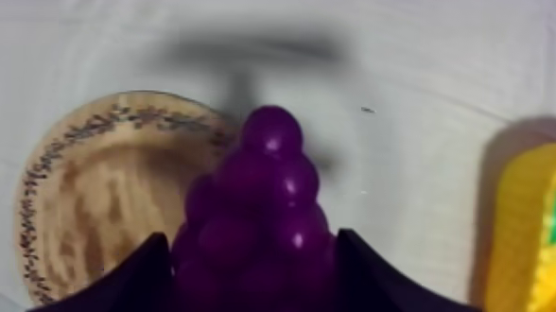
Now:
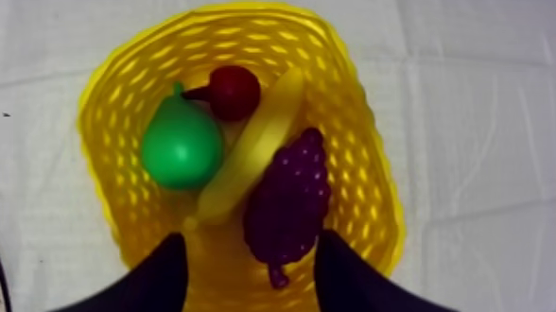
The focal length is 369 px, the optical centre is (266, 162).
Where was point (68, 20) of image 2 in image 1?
[449, 40]
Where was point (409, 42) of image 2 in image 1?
out of view
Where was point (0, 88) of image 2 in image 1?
[360, 76]
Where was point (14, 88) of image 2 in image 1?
[380, 85]
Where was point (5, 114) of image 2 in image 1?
[362, 109]
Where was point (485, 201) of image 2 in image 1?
out of view
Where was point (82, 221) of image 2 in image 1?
[418, 245]
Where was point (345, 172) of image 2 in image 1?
out of view
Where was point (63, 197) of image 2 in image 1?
[409, 218]
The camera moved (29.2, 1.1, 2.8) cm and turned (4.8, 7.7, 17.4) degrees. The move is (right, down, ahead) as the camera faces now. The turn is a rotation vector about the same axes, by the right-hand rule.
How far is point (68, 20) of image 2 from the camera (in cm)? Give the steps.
Match in image 1: (449, 40)
Lens distortion: too large to triangulate
Estimated depth ≈ 31.0 cm
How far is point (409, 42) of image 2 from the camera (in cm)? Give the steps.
Match in image 1: out of view, so can't triangulate
Estimated depth ≈ 34.6 cm
